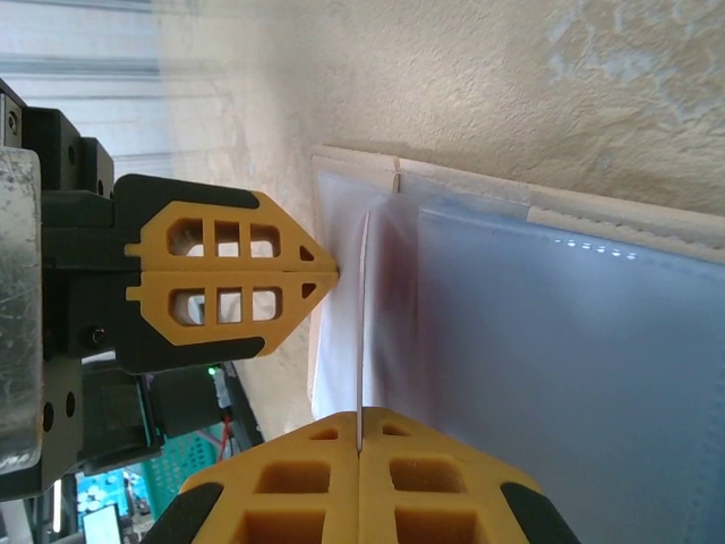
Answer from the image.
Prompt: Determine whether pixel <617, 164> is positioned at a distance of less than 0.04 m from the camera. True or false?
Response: False

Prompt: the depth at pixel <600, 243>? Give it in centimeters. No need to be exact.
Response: 7

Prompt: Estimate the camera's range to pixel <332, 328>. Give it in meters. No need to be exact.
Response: 0.16

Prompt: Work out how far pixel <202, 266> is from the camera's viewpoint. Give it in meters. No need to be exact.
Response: 0.12

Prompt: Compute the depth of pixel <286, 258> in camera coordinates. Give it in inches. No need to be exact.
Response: 5

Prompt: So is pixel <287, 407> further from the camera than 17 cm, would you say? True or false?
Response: True

